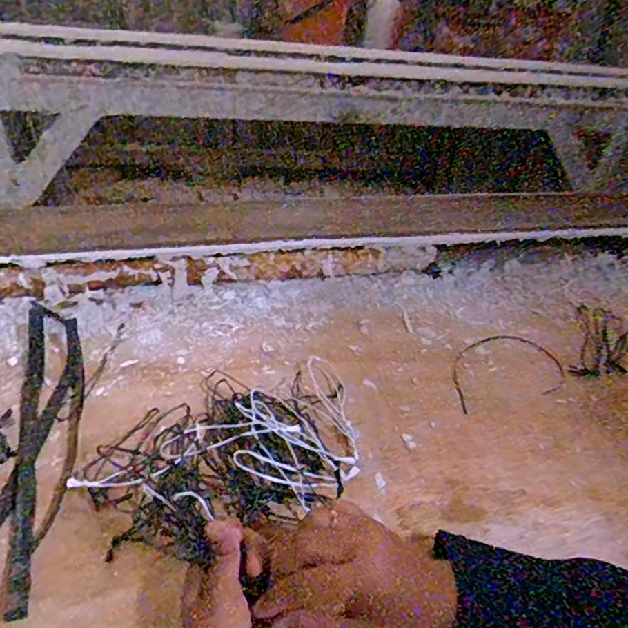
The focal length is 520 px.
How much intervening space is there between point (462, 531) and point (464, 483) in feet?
0.166

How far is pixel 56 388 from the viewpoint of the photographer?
51.3cm

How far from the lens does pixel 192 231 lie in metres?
0.679

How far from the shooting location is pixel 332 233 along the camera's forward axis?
2.358 ft

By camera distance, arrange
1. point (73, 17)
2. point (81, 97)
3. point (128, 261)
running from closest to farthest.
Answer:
point (128, 261) → point (81, 97) → point (73, 17)

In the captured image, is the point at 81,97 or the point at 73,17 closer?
the point at 81,97

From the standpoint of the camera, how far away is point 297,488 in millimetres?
438

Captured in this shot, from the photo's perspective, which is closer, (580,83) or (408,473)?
(408,473)

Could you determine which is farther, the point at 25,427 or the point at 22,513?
the point at 25,427

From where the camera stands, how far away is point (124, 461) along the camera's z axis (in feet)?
1.477

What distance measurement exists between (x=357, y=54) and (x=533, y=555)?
144.5 centimetres

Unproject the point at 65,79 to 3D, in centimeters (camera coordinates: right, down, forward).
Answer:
(-60.9, -57.5, 128.3)

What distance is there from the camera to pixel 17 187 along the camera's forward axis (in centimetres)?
139.2

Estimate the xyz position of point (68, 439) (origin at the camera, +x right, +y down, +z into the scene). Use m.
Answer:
(-0.220, 0.113, 0.470)

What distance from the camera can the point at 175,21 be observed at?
81.07 inches

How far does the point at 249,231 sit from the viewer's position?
2.266ft

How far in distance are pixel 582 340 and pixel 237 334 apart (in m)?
0.434

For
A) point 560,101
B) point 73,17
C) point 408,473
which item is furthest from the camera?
point 73,17

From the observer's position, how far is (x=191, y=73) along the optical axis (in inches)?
52.65

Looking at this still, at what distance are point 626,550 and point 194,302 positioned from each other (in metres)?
0.503

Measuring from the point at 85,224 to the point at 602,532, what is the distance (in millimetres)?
648

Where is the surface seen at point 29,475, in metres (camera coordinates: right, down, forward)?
(-0.239, 0.135, 0.440)

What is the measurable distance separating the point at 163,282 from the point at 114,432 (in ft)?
0.730
